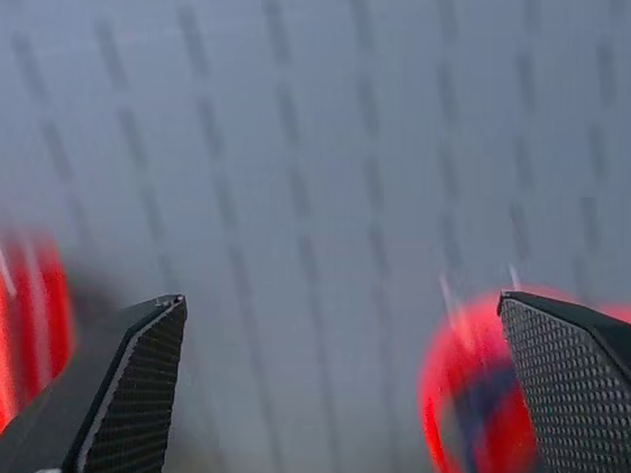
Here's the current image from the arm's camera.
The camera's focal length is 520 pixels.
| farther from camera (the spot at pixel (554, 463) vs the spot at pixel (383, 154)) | The spot at pixel (383, 154) |
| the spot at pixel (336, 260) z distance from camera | 17.5 cm |
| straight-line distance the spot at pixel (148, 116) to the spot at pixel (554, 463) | 14.3 cm |
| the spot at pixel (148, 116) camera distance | 16.3 cm |
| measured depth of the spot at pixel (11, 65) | 15.9 cm |
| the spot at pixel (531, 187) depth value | 16.5 cm |
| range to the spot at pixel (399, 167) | 16.4 cm |
